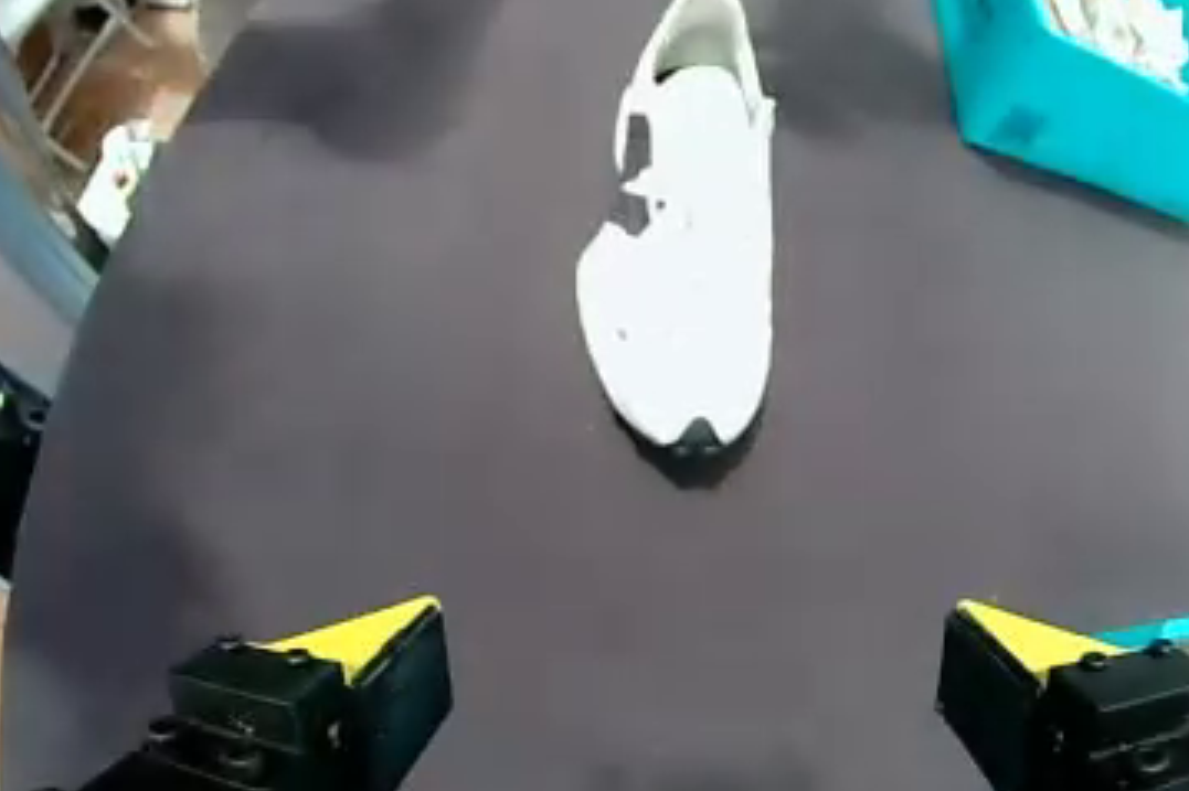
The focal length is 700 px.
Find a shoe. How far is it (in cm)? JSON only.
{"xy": [707, 230], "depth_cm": 35.8}
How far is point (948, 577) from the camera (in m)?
0.40
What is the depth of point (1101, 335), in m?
0.50
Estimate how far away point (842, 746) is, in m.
0.34
